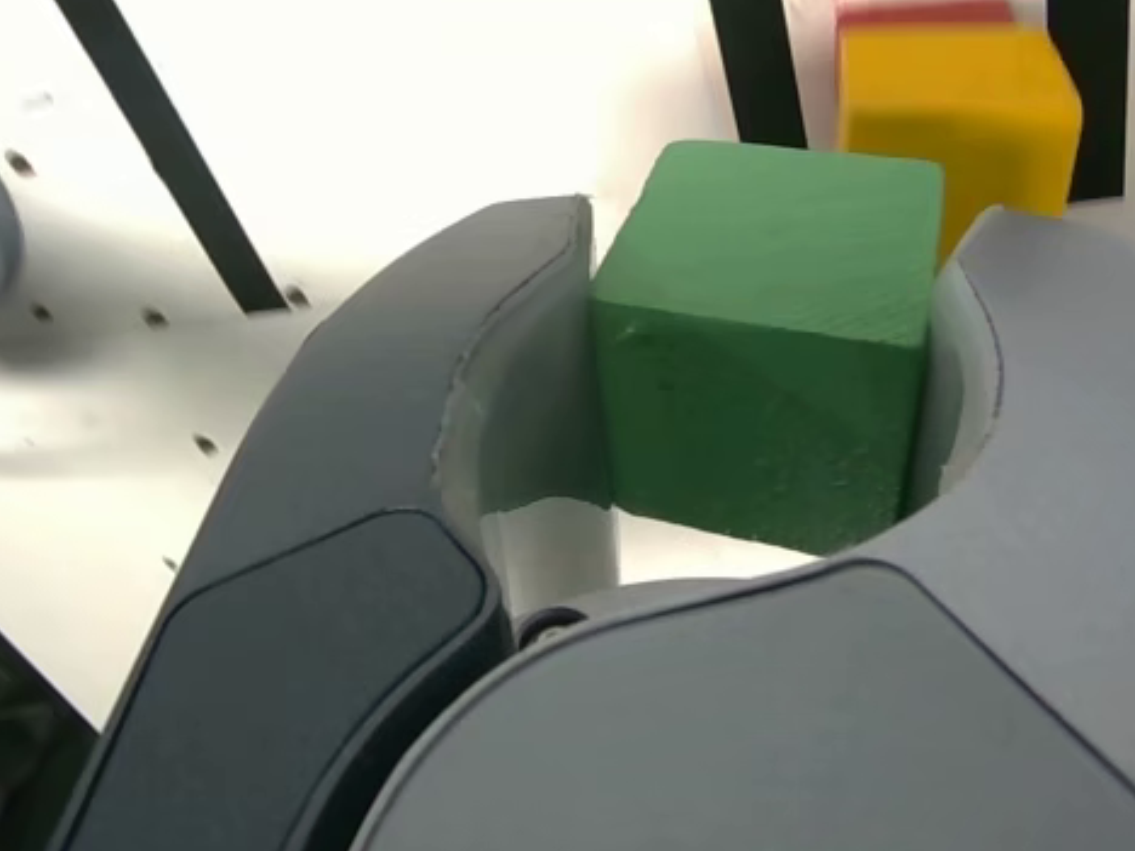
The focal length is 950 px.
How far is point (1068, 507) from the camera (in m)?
0.064
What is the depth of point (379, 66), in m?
0.273
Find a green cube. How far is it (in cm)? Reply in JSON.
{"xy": [760, 292], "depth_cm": 10.5}
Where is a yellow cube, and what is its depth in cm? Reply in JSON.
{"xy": [1010, 134], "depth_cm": 16.4}
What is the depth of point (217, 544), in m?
0.074
